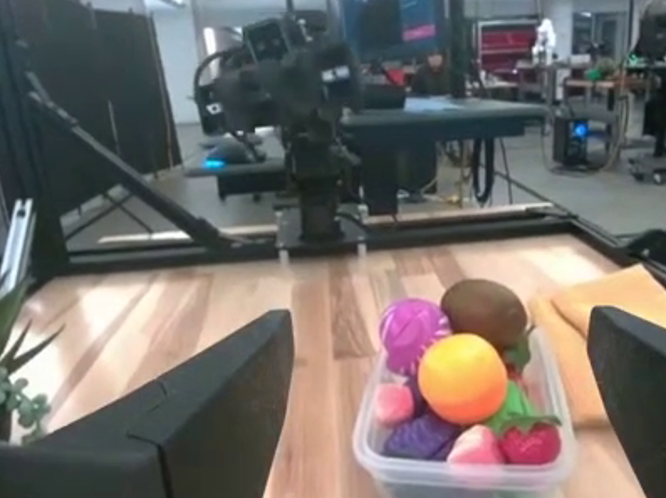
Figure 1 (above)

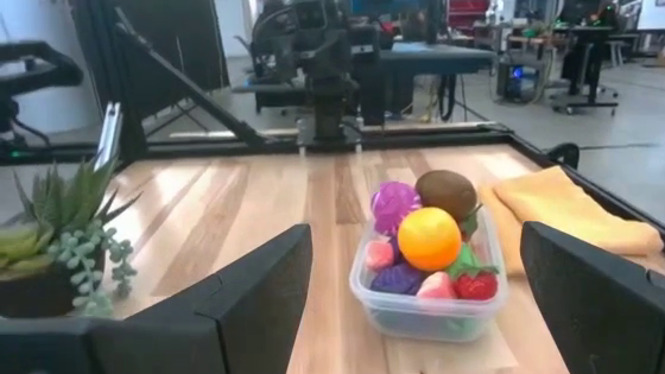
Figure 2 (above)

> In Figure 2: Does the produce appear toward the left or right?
Right
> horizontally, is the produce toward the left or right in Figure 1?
Right
